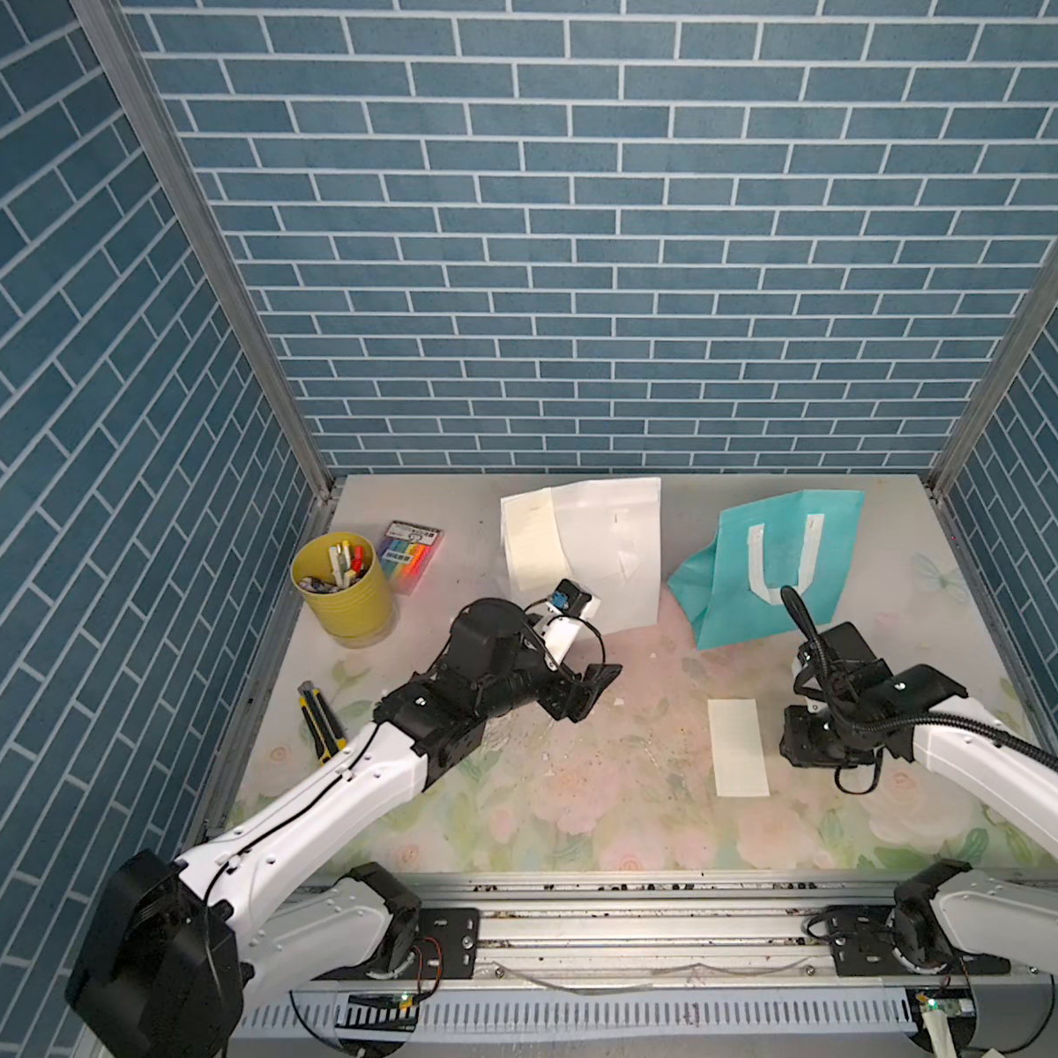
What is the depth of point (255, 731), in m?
0.933
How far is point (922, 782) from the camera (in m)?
0.883
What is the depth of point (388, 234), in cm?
90.8
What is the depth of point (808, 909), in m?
0.786
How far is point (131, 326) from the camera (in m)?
0.771
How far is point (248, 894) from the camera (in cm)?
42.2
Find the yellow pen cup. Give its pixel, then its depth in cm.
(339, 575), 95.1 cm
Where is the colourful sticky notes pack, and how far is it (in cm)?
(406, 551), 111.1 cm
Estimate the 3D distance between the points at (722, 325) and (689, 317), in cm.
5.6
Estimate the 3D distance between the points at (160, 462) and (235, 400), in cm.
21.6
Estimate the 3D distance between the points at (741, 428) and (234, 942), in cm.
101.4
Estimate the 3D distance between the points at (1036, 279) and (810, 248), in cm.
34.5
